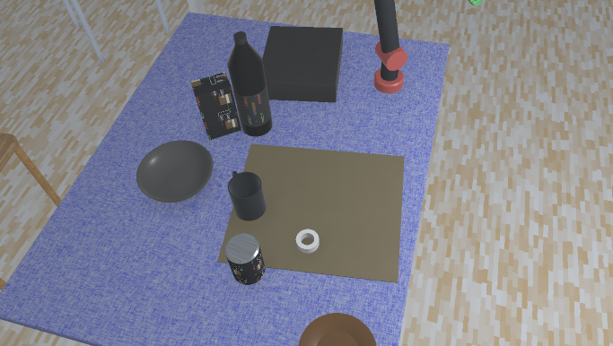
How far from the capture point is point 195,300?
1.150m

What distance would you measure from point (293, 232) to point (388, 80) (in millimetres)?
547

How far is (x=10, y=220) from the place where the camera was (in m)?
2.107

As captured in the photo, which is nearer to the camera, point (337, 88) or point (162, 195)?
point (162, 195)

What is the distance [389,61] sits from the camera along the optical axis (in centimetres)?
141.0

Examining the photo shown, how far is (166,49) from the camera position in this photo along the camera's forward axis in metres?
1.691

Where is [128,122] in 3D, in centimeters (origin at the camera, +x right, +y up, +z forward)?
(-51.6, 14.7, 149.9)

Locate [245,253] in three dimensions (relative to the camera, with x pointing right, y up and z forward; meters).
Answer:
(-0.128, -0.168, 1.088)

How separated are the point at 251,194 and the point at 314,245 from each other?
22.4 cm

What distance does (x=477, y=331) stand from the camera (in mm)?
1726

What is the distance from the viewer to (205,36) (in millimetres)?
1722

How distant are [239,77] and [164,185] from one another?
13.57 inches

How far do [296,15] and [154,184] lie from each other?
5.796ft

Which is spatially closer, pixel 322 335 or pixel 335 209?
pixel 322 335

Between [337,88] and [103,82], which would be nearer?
[337,88]

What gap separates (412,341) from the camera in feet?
5.637

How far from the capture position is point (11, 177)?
7.368 ft
